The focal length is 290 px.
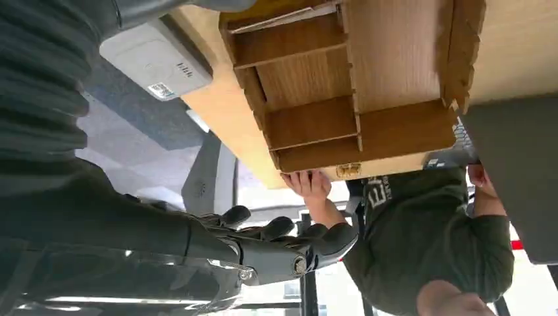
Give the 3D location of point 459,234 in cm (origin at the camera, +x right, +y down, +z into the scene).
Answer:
(52.6, 21.6, 82.5)

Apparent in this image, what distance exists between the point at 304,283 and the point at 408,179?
219.7 centimetres

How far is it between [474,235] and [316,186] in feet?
1.672

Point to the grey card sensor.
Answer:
(154, 58)

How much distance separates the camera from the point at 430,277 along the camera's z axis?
2.638 ft

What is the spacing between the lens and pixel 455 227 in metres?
0.840

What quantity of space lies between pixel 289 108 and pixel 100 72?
1.489m

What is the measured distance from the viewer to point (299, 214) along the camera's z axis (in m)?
3.528

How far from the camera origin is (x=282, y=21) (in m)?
0.243

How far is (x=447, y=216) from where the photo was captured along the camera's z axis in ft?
2.846

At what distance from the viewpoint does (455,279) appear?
2.561 feet

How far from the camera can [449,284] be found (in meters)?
0.777

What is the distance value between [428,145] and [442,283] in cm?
67.6

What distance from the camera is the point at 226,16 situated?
0.761 ft

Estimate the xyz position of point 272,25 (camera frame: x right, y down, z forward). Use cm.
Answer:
(-0.6, -11.7, 24.7)
